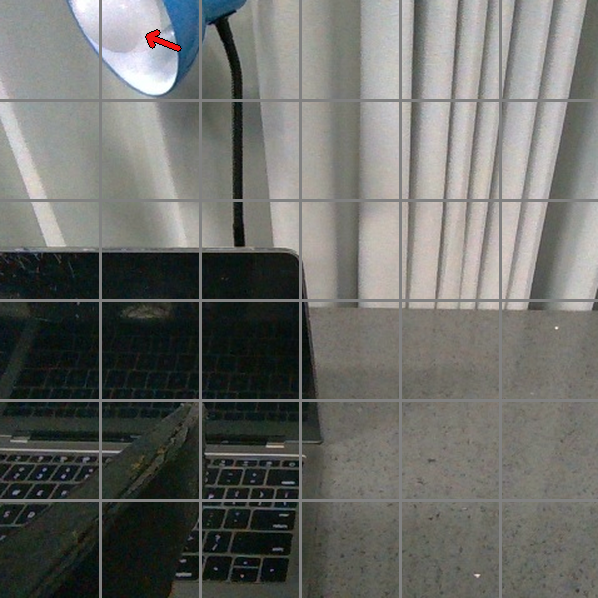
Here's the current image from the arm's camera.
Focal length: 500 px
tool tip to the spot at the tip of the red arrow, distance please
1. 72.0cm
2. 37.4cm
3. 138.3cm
2.
